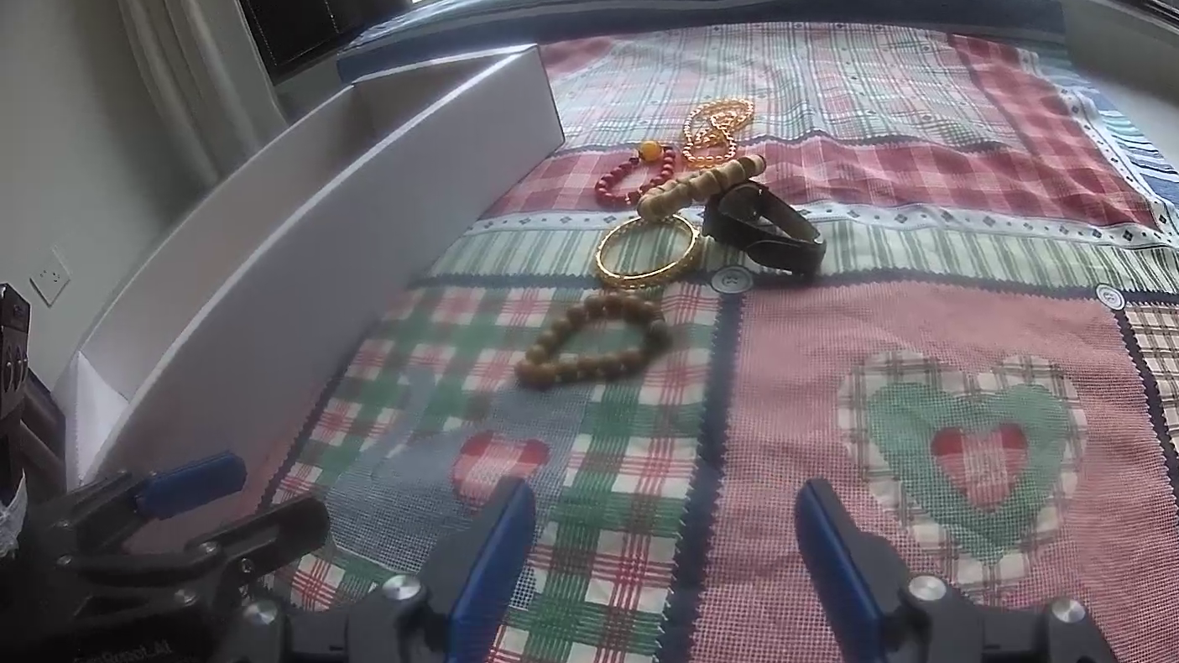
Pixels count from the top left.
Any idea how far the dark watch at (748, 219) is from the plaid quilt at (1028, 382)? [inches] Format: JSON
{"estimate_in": 7.1}
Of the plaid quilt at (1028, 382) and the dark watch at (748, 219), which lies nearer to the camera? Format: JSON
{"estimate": "plaid quilt"}
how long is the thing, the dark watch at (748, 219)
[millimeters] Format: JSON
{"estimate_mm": 72}
